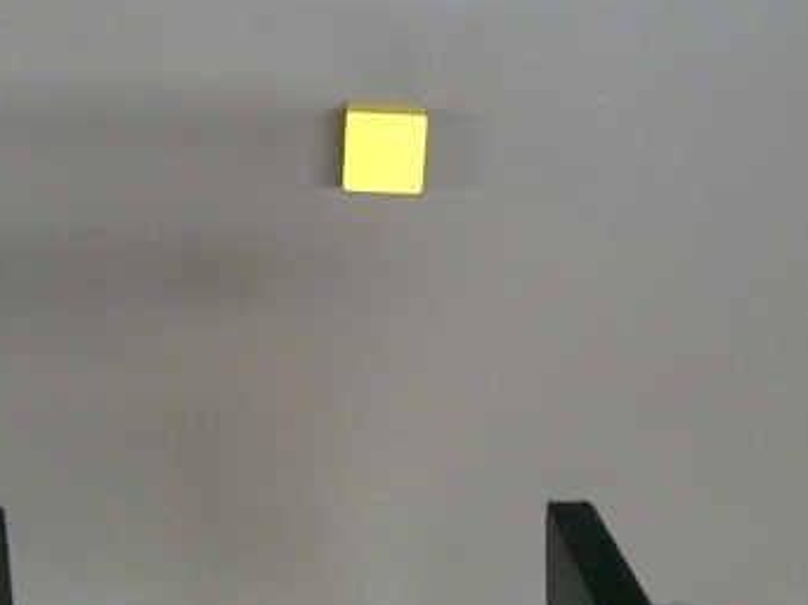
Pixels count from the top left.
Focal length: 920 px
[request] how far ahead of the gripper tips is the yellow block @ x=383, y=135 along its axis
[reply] That'd be 0.403 m.
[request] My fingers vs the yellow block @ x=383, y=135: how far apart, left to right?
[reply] For the yellow block @ x=383, y=135: 0.042 m right.
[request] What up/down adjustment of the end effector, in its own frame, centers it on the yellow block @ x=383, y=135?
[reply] Target offset 0.045 m up.
